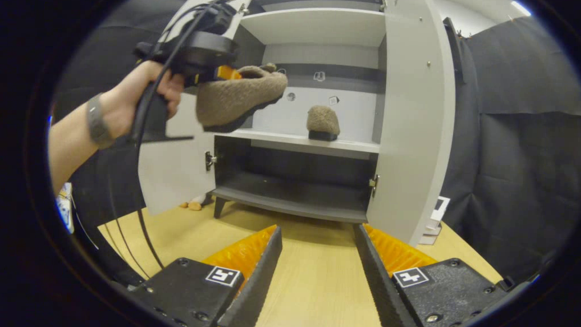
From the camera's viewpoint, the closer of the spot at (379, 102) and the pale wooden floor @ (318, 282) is the pale wooden floor @ (318, 282).
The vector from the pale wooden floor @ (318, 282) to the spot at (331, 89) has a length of 27.6 inches.
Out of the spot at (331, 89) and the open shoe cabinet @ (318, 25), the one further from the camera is the spot at (331, 89).
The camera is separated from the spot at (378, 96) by 22.0 inches.
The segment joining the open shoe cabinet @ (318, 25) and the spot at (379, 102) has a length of 15.1 inches.
